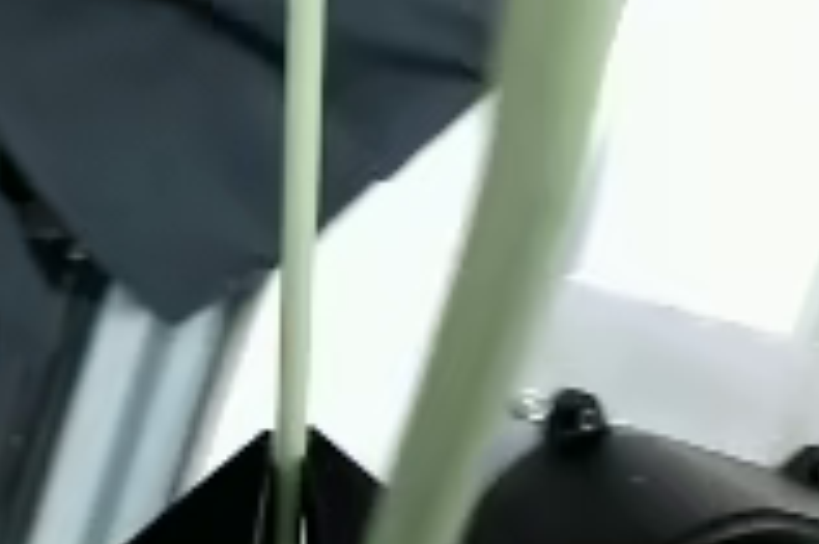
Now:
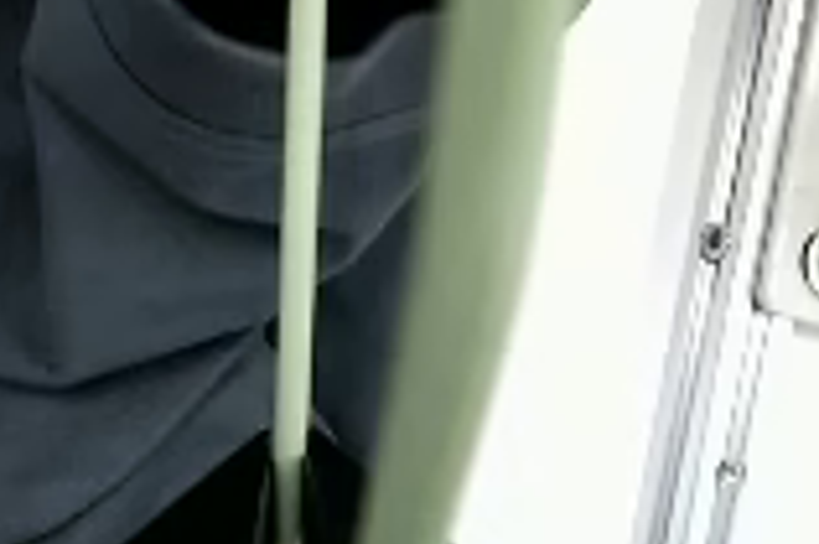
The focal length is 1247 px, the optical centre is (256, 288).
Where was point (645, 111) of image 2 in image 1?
out of view
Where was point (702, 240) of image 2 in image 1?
out of view
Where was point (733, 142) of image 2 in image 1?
out of view
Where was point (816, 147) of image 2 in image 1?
out of view
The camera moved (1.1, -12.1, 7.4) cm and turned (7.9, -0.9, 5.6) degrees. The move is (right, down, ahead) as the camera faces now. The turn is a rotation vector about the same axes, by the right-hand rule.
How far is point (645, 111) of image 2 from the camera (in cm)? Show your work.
In image 1: out of view, so can't triangulate
Depth ~ 29.3 cm
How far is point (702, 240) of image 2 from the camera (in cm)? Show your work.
In image 1: out of view, so can't triangulate
Depth ~ 29.6 cm
